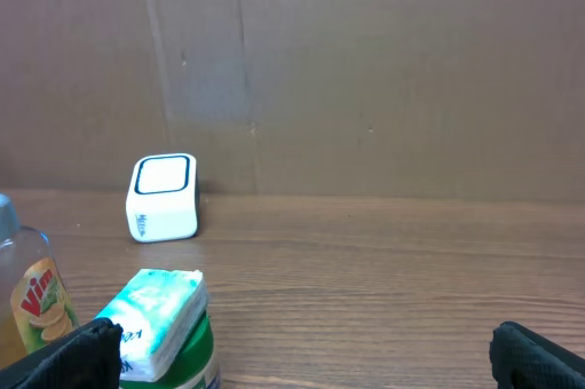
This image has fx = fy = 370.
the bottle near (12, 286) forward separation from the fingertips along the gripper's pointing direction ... 133 mm
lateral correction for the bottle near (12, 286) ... Left
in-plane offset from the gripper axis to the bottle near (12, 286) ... Left 209 mm, down 85 mm
